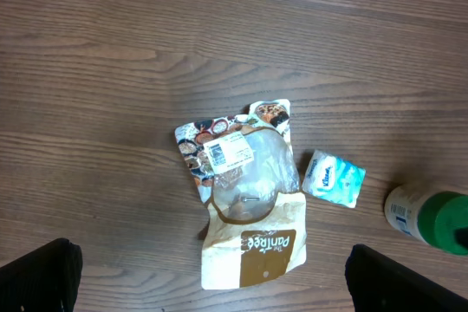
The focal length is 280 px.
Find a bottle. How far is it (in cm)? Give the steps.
Position in the image: (427, 211)
Endpoints: (424, 241), (445, 191)
Size in pixels = sqrt((445 - 424)^2 + (241 - 191)^2) = 54 px
True size ≈ 6.1 cm
Distance = focal length * true size / size in pixels = 280 * 6.1 / 54 = 31.6 cm
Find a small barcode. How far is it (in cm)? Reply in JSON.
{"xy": [219, 160], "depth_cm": 31.5}
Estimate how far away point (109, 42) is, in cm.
35.2
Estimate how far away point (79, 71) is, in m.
0.35
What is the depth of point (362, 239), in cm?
38.2
